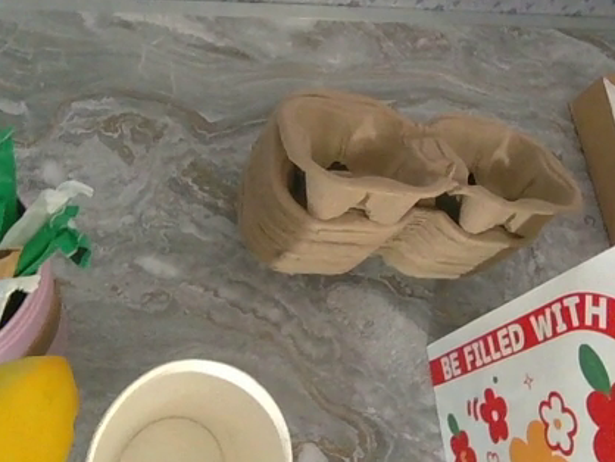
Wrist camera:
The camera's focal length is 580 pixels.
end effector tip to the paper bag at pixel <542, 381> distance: 29.0 cm.
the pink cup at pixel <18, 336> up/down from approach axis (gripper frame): Down 11.6 cm.
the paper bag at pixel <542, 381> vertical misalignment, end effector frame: Down 19.1 cm.
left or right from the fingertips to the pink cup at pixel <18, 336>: Left.
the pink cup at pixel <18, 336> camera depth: 27.0 cm.
